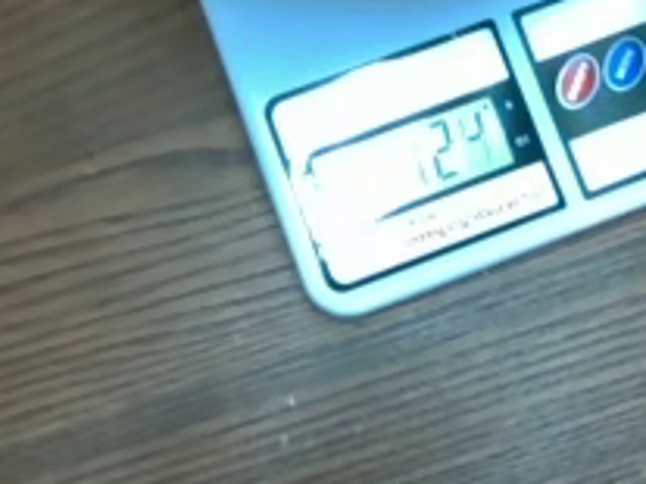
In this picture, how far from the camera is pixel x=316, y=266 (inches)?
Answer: 10.7 inches
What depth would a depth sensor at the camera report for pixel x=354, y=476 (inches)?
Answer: 11.0 inches
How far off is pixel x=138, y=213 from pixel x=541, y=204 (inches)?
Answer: 4.5 inches
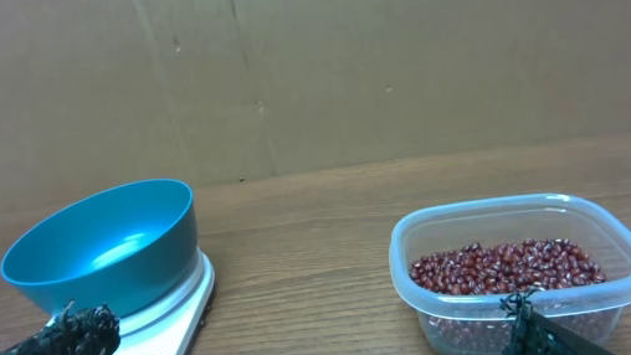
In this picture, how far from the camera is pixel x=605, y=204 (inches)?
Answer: 16.4 inches
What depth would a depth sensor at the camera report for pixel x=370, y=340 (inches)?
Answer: 12.5 inches
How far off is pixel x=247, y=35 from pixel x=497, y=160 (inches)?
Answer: 15.2 inches
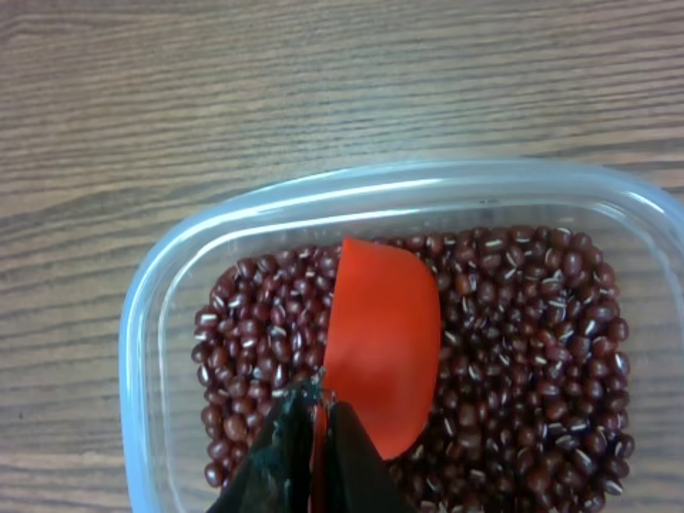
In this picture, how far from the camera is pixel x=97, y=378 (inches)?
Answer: 8.0 inches
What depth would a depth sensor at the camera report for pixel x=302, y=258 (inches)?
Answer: 6.1 inches
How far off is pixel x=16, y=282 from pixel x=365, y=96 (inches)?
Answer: 7.2 inches
